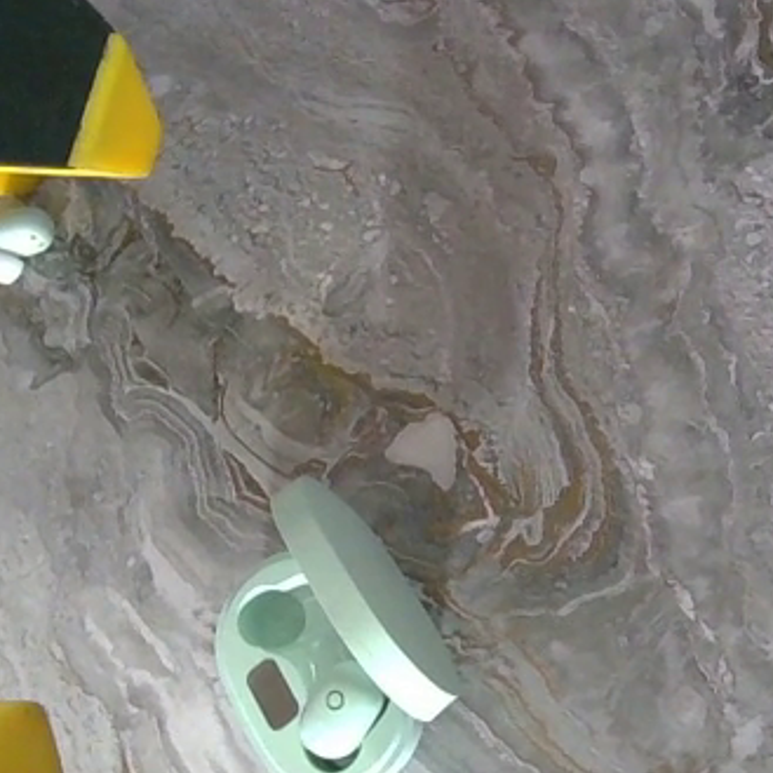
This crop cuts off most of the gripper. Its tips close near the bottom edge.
**Tell me the sideways offset of the loose earbud at (10, 245) relative to the end effector.
a: left by 0.161 m
b: right by 0.161 m**
a: left by 0.161 m

**Would the gripper still be short of the loose earbud at (10, 245) after advancing 0.1 m in the direction it points?
a: Yes
b: No**
a: Yes

**How far away is the charging case at (320, 663) from the hand's fingertips?
a: 1.051 m
b: 0.519 m
c: 0.256 m
d: 0.126 m**
d: 0.126 m

